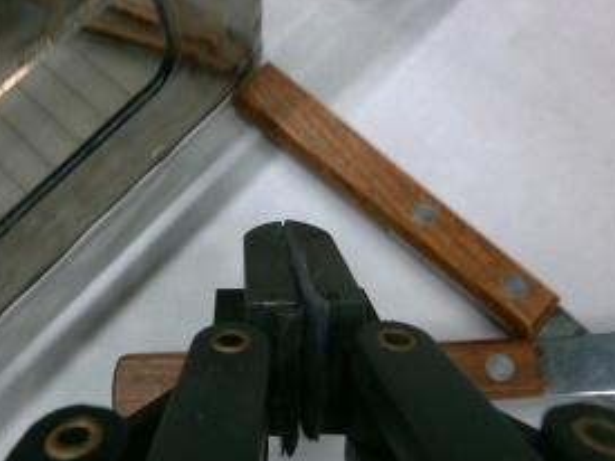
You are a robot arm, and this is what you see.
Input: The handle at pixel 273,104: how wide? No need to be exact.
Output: 13 mm.
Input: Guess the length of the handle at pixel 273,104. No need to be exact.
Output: 98 mm.
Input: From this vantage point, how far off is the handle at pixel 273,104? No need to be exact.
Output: 135 mm.
